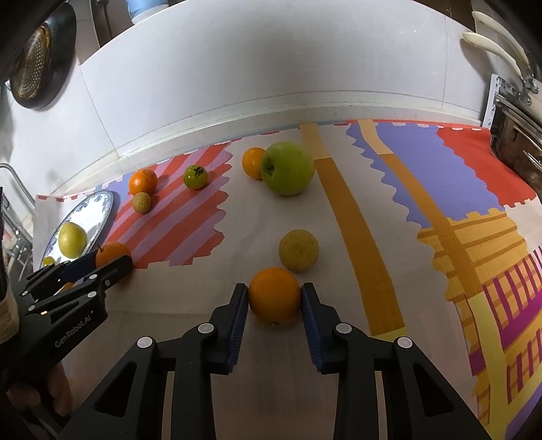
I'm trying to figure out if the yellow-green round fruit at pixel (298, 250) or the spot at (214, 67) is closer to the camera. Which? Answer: The yellow-green round fruit at pixel (298, 250).
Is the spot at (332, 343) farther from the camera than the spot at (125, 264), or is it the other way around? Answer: The spot at (125, 264).
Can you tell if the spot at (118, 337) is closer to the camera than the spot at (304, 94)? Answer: Yes.
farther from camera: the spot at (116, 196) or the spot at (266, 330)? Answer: The spot at (116, 196).
